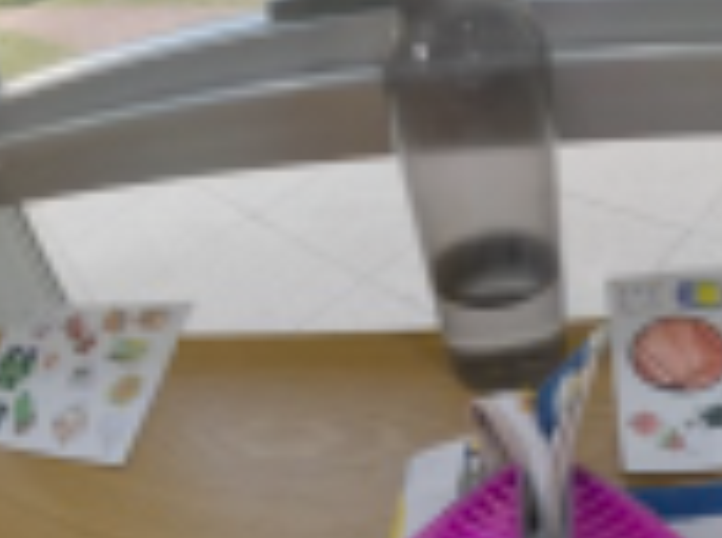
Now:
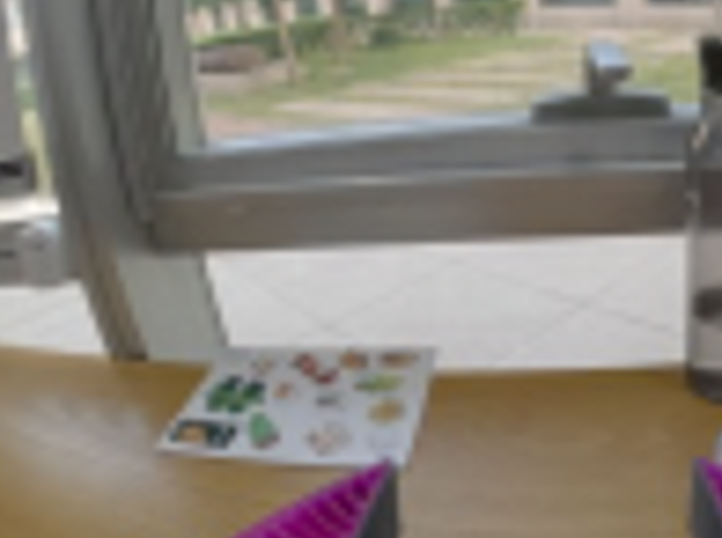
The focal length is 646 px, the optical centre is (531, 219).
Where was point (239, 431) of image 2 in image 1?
[8, 411]
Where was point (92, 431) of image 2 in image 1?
out of view
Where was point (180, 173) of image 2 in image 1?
out of view
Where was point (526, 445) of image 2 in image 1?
[243, 442]
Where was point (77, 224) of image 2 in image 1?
out of view
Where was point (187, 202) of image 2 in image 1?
out of view
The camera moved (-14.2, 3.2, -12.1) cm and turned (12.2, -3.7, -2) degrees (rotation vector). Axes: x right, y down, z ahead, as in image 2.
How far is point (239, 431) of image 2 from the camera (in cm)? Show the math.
In image 1: (8, 411)
Lens distortion: too large to triangulate
Estimated depth ~ 44.1 cm
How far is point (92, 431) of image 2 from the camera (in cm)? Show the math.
In image 1: out of view, so can't triangulate
Estimated depth ~ 43.2 cm
